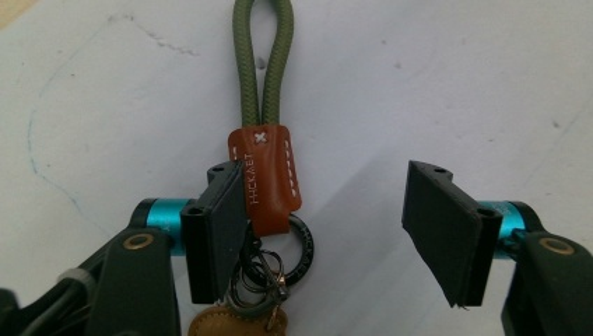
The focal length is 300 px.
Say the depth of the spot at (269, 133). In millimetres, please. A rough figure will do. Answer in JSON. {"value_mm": 102}
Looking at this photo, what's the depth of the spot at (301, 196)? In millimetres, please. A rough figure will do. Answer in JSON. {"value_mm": 122}
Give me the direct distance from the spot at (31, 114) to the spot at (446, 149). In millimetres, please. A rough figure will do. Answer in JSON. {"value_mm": 174}
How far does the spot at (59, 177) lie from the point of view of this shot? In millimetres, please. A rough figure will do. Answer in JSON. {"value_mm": 122}
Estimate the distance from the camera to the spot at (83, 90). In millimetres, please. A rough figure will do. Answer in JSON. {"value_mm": 128}
